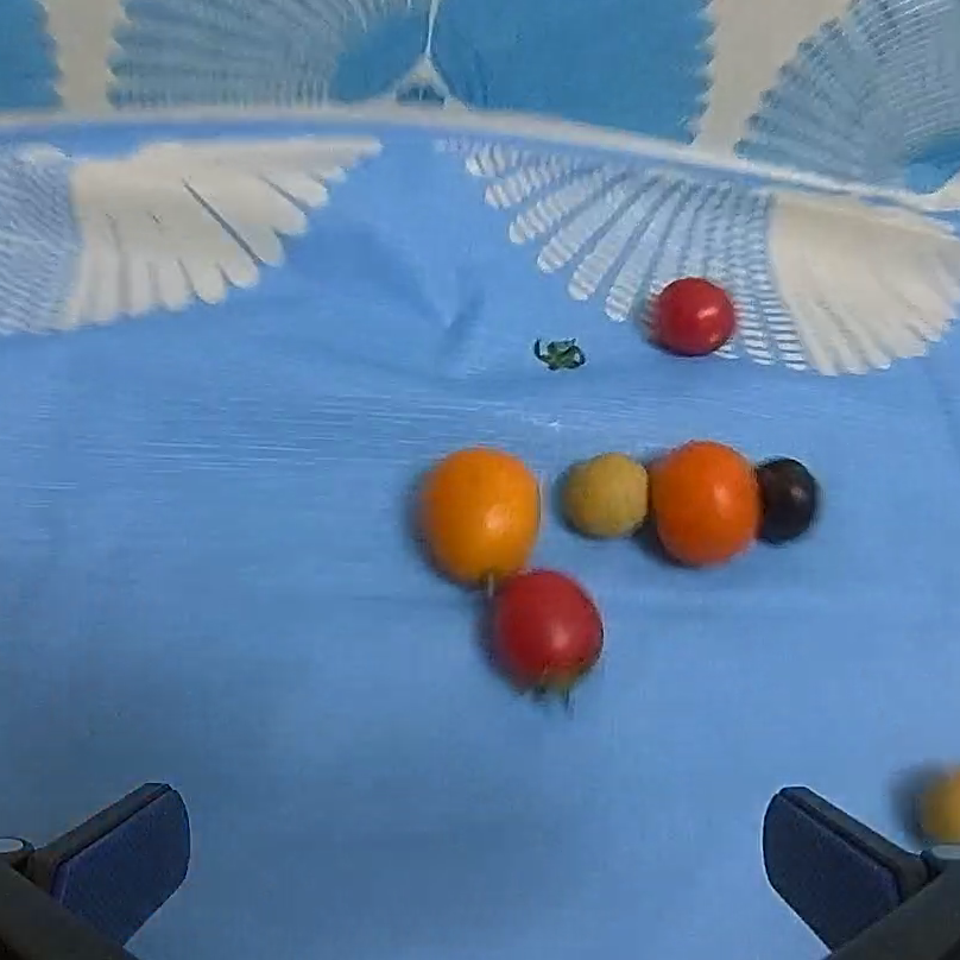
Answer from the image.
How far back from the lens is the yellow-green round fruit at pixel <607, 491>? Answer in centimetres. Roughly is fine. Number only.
27
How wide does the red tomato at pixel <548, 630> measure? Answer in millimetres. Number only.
31
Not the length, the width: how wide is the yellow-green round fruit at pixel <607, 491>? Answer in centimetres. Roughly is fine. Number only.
3
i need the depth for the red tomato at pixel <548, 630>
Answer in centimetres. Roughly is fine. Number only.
24
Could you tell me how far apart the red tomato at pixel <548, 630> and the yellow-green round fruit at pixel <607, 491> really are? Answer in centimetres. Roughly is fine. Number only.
6
